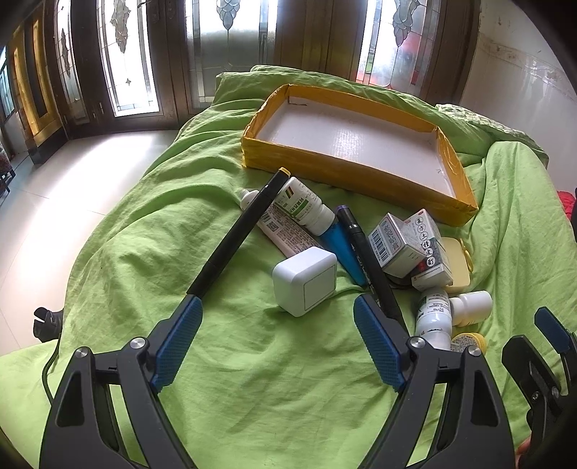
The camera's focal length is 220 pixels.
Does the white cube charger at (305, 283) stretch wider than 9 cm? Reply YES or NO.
NO
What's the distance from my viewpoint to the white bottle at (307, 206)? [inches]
The depth is 7.9 in.
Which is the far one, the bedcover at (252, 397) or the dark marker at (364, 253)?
The farther one is the dark marker.
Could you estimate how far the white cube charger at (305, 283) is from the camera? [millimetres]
The depth is 145 mm.
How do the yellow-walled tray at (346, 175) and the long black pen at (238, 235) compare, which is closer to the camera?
That's the long black pen.
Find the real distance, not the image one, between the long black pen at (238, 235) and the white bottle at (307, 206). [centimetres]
Looks like 6.8 cm.
